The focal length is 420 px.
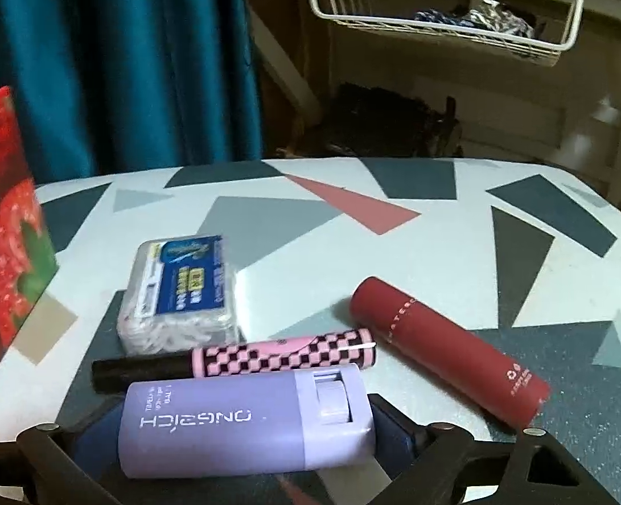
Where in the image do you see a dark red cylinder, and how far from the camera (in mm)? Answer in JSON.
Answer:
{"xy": [448, 348], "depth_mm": 175}

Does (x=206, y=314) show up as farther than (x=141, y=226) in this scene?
No

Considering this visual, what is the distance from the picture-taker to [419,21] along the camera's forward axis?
440mm

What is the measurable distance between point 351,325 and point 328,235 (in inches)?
3.66

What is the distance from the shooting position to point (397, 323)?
7.47 inches

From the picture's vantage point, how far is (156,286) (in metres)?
0.198

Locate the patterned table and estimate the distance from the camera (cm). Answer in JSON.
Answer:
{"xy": [550, 226], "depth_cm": 32.1}

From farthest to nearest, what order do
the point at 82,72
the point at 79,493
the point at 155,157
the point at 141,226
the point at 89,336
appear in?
1. the point at 155,157
2. the point at 82,72
3. the point at 141,226
4. the point at 89,336
5. the point at 79,493

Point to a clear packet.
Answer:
(180, 294)

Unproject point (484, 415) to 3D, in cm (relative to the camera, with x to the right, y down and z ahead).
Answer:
(7.8, 6.7, 16.5)

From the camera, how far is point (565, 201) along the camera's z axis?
0.370 m

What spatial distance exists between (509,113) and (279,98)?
55.1 centimetres

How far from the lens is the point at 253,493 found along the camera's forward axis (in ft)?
0.443

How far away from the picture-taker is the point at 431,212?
0.330 meters

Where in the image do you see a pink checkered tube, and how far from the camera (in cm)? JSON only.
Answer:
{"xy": [266, 355], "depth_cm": 17.1}

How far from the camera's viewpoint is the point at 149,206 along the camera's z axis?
0.346 m

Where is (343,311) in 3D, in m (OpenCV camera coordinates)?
(0.018, 0.031, 0.225)

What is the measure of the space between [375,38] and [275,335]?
3.238 ft

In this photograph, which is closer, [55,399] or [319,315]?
[55,399]

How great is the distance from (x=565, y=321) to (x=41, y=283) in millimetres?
324

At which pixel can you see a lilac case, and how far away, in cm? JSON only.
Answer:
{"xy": [246, 422], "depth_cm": 11.3}

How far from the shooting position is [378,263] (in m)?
0.266
